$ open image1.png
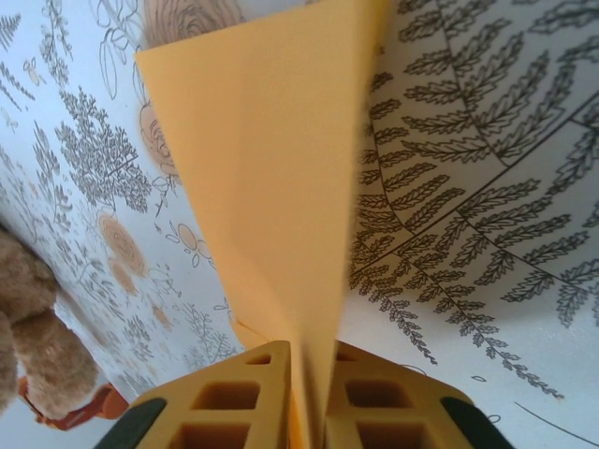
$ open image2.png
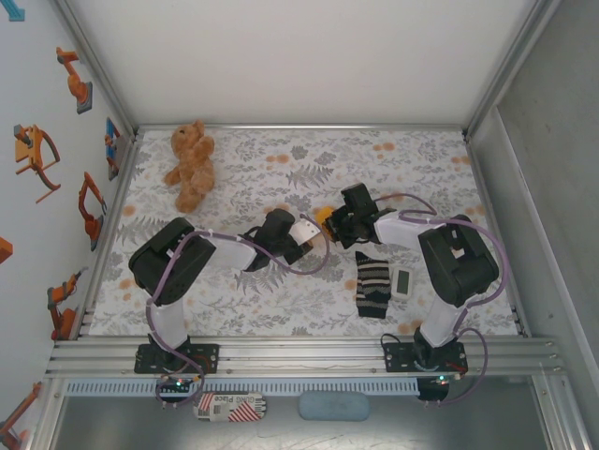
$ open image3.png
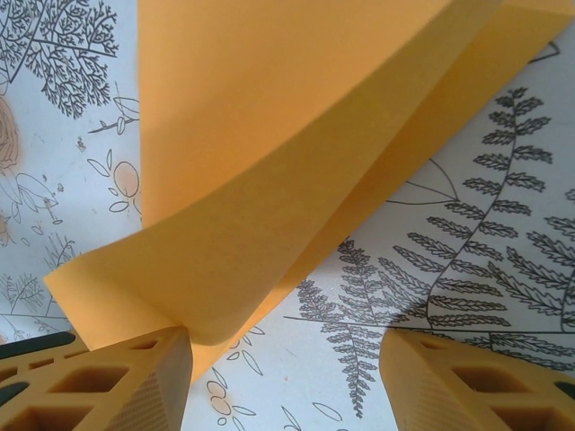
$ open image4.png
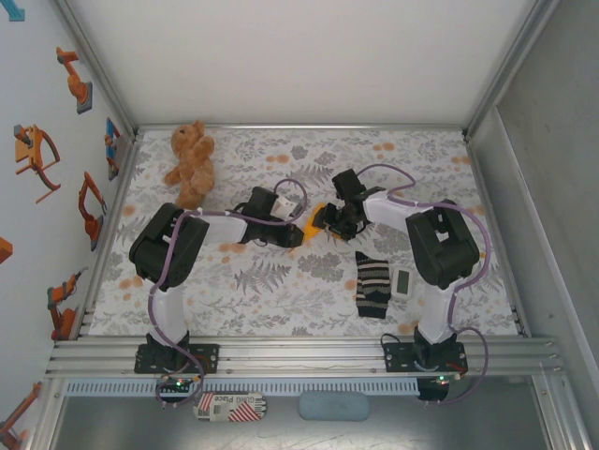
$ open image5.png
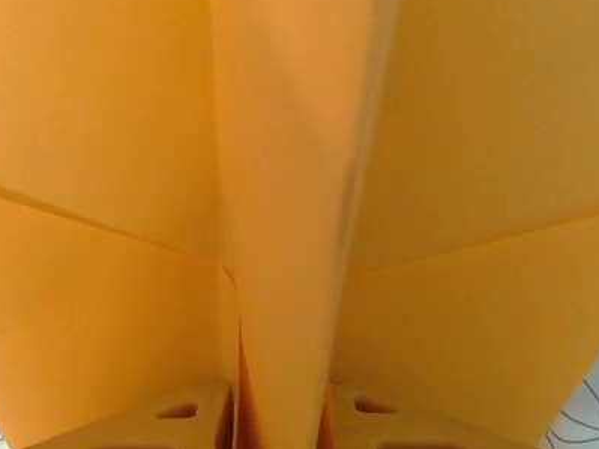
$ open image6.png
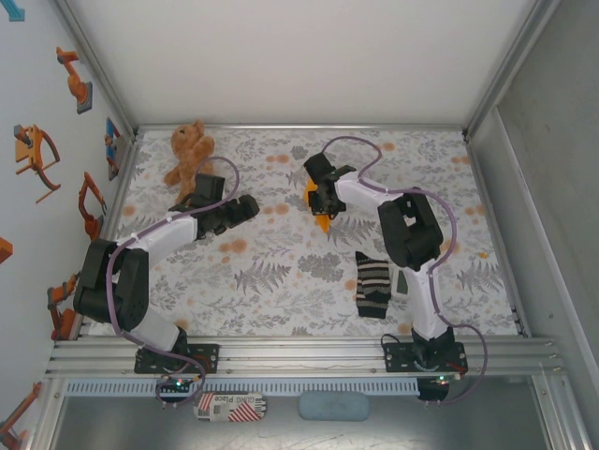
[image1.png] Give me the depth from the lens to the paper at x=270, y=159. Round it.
~9 centimeters
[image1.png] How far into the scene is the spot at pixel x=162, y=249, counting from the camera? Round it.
~17 centimeters
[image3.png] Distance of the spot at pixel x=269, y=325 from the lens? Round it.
~11 centimeters
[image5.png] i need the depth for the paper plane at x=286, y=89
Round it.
~7 centimeters
